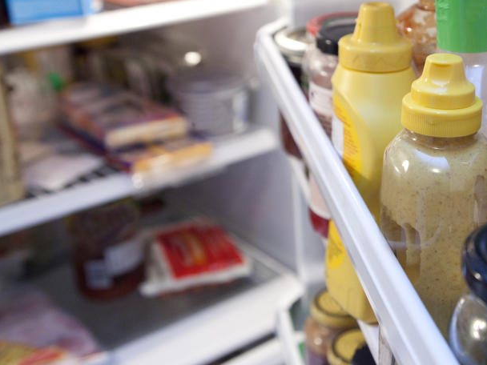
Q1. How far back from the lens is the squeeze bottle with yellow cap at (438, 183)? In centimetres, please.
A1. ~48.8 cm

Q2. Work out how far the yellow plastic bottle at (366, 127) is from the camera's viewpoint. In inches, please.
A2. ~22.0 in

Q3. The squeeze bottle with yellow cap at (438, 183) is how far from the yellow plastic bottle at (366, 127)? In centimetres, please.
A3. ~8.5 cm

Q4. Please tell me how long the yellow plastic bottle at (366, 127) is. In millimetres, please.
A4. ~179 mm

